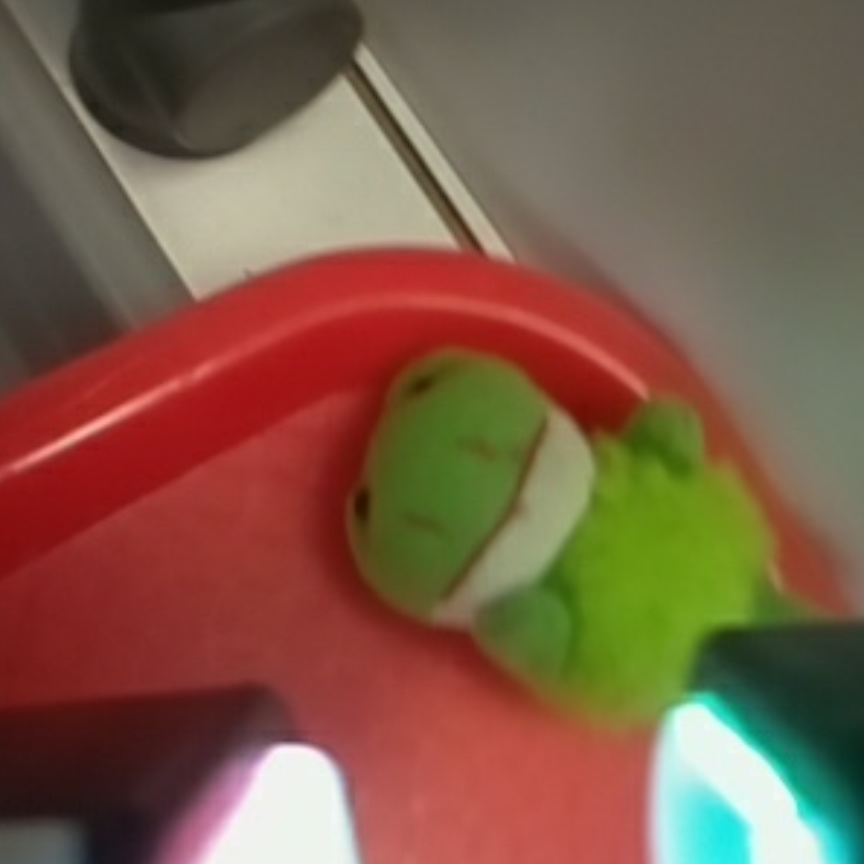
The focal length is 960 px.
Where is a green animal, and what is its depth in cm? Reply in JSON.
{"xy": [594, 557], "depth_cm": 12.6}
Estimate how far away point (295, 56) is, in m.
0.14
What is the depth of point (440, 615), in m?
0.13
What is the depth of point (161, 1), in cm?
12.3
